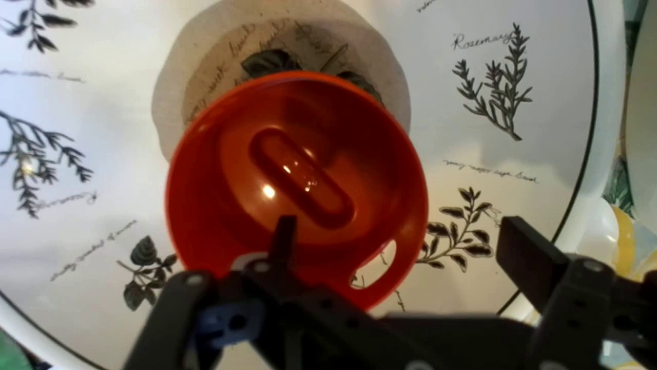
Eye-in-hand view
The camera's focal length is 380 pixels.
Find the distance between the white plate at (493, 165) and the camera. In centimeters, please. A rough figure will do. 21 cm
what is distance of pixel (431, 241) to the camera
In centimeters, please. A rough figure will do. 24 cm
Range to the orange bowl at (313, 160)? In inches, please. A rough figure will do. 9 in
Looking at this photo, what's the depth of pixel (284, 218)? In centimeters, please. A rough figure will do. 15 cm
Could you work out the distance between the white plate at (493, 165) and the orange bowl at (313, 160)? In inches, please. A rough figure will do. 4 in
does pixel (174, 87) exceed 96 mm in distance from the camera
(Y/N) Y
